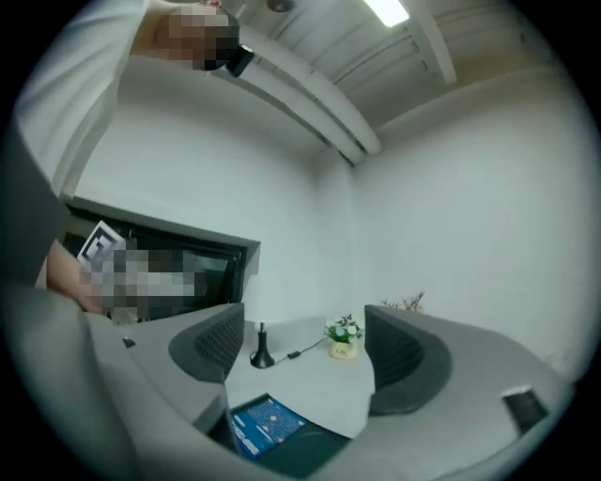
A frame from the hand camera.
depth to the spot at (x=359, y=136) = 1.10 m
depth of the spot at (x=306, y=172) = 1.52 m
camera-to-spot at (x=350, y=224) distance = 1.14 m
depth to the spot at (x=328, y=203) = 1.38 m
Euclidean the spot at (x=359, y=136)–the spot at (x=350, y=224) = 0.85 m
